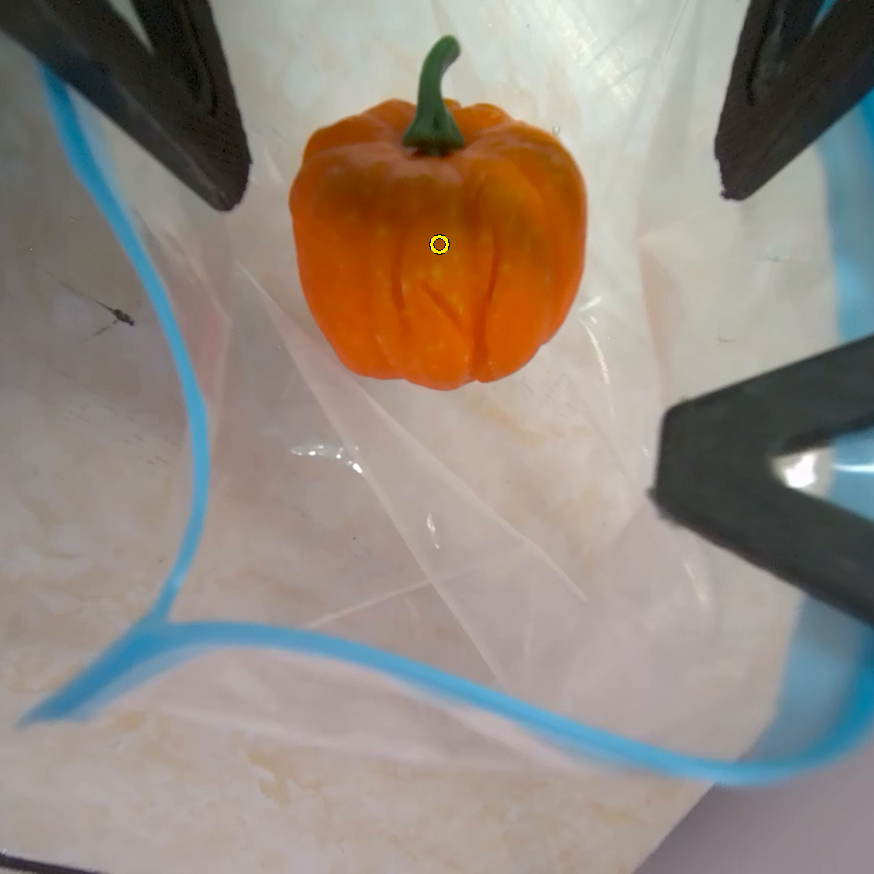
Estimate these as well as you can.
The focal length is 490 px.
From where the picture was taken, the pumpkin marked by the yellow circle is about 102 millimeters away.
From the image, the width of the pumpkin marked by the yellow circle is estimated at 68 millimeters.
